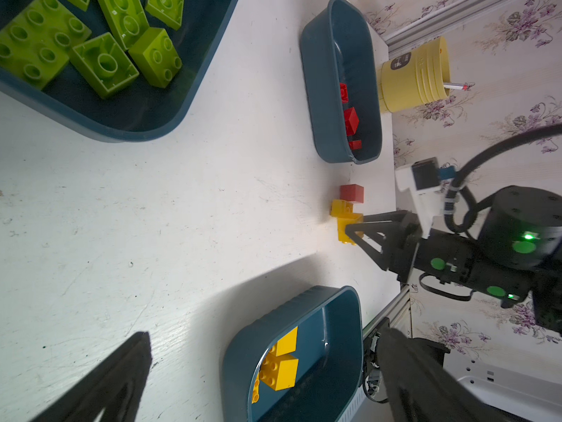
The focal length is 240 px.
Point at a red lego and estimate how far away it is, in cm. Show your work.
Location: (352, 123)
Endpoints: (350, 108), (353, 134)
Size in pixels = sqrt((353 - 350)**2 + (134 - 108)**2) = 26 px
Physical size ~ 4.7 cm
Depth = focal length * physical size / size in pixels = 240 * 4.7 / 26 = 43.4 cm
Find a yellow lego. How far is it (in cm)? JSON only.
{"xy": [280, 366], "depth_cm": 29.8}
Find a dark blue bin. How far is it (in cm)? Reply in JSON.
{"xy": [324, 57], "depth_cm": 35.6}
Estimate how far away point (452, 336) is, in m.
0.73
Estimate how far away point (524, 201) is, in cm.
23.0
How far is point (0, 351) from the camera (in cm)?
15.9
